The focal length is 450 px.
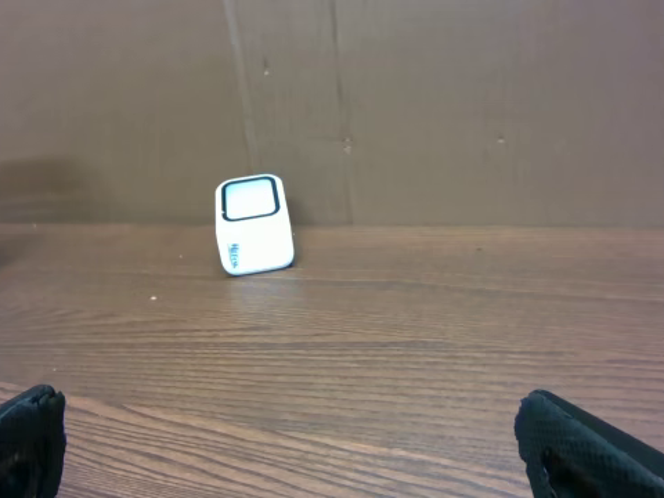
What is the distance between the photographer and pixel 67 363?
42.0cm

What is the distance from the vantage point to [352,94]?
580 mm

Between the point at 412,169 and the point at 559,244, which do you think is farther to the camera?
the point at 412,169

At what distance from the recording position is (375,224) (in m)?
0.649

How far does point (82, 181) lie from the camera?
0.766 metres

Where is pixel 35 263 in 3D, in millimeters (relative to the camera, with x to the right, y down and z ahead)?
(-447, 22, 645)

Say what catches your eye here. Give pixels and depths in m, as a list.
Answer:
- brown cardboard wall [489,111]: 0.547 m

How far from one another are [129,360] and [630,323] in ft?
1.488

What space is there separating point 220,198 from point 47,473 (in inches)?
19.95

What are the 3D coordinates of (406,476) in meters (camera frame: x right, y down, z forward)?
(0.046, 0.143, 0.285)

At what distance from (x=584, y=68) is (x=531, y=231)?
19.3cm

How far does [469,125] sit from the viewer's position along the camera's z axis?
55.8 cm

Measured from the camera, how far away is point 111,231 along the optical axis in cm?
73.7

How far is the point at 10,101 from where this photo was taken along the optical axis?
733mm

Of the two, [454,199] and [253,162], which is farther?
[253,162]

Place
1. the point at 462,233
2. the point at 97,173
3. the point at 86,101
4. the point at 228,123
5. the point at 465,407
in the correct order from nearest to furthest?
1. the point at 465,407
2. the point at 462,233
3. the point at 228,123
4. the point at 86,101
5. the point at 97,173

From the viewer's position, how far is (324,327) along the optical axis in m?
0.438

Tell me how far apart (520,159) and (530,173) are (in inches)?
0.85
